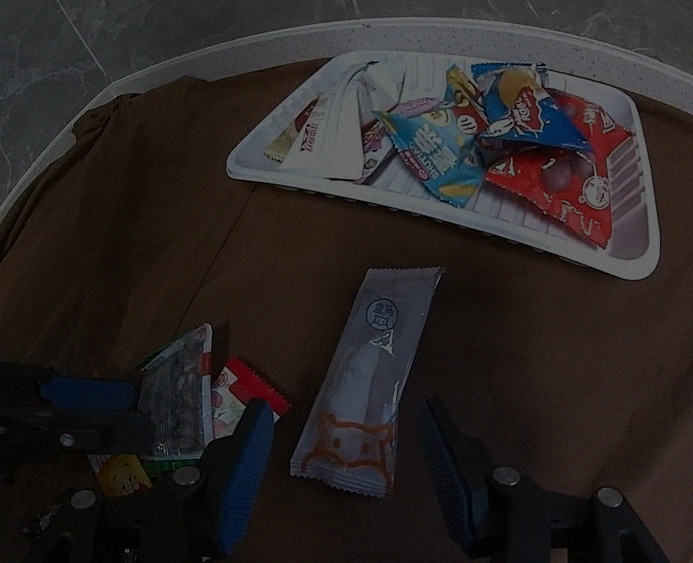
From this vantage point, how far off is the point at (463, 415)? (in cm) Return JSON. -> {"answer_cm": 15.0}
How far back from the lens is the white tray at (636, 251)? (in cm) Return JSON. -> {"answer_cm": 14.5}
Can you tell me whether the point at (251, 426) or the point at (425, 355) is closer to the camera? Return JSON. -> {"answer": "point at (251, 426)"}
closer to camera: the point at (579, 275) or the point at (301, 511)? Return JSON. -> {"answer": "point at (301, 511)"}
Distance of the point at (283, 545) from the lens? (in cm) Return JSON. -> {"answer_cm": 13.4}
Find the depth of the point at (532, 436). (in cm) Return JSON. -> {"answer_cm": 13.6}
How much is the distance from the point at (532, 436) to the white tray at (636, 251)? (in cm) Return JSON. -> {"answer_cm": 10.9}
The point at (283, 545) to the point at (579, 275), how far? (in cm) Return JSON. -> {"answer_cm": 20.2}
